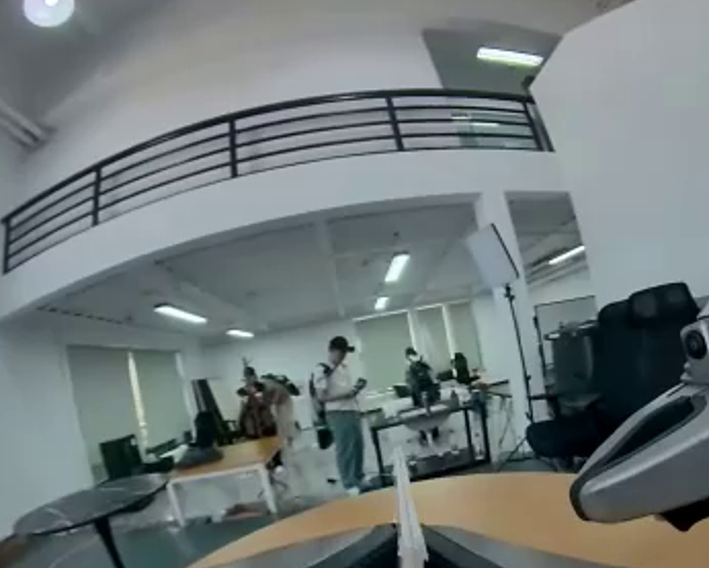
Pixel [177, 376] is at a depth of six hundred one centimetres.
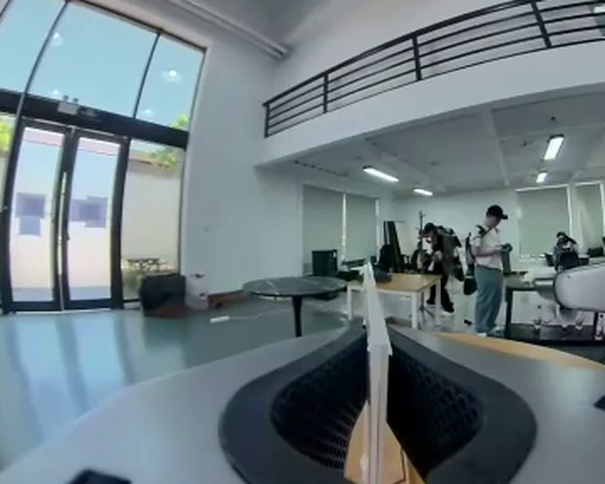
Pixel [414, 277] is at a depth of three hundred twenty-eight centimetres.
